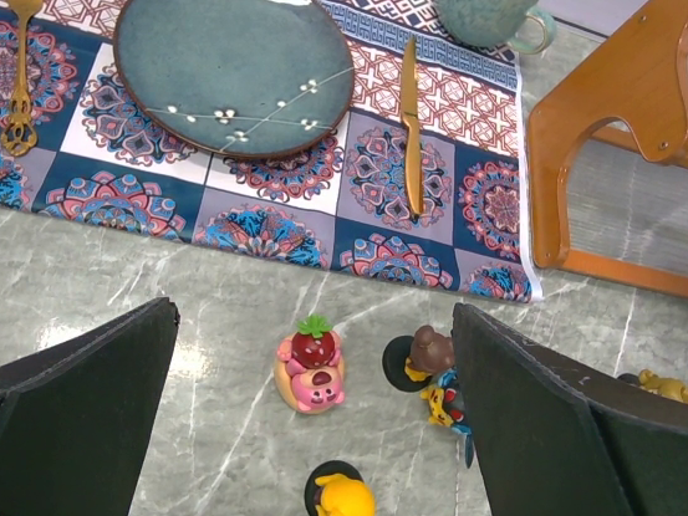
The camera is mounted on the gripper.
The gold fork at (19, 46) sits 0.398 m from the camera.
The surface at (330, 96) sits 0.455 m from the camera.
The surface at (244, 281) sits 0.393 m from the camera.
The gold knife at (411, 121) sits 0.493 m from the camera.
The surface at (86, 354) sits 0.095 m from the camera.
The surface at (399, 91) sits 0.505 m from the camera.
